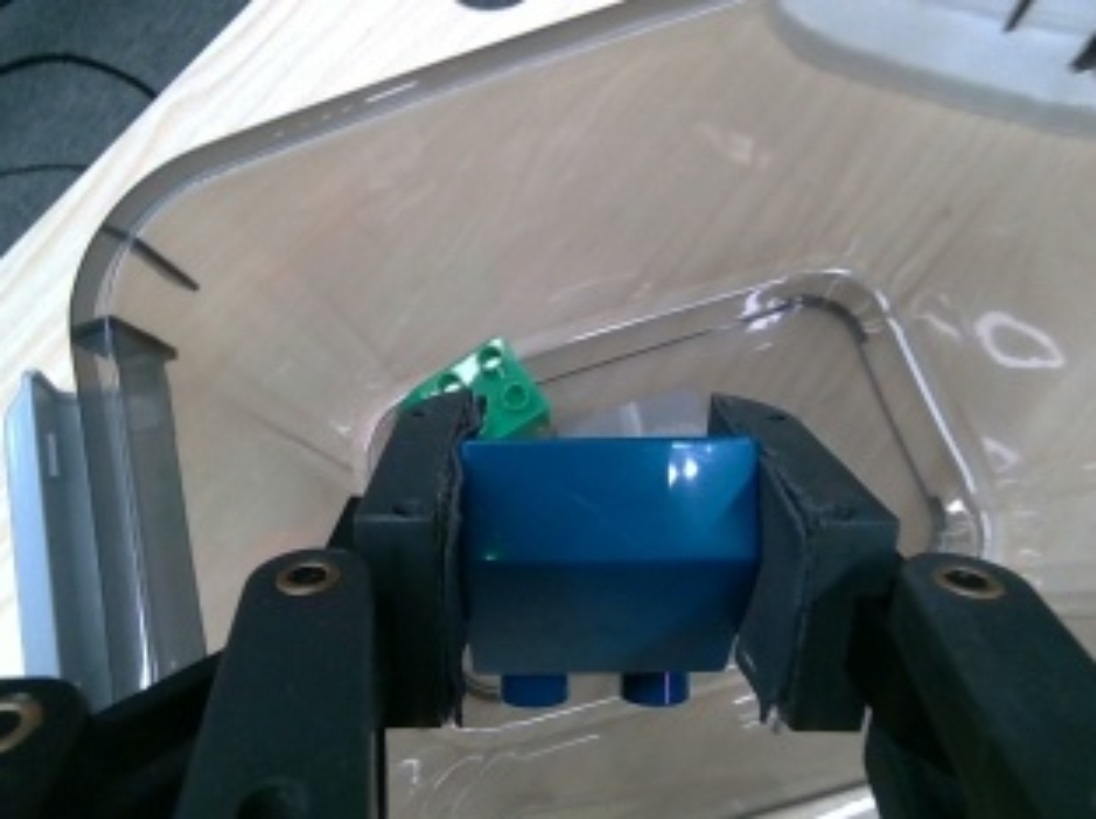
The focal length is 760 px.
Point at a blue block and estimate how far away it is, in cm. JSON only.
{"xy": [607, 523], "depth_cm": 8.9}
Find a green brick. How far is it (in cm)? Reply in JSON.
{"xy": [488, 372], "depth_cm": 25.1}
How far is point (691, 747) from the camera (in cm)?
24.0
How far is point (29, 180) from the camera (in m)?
1.130
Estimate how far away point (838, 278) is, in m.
0.274
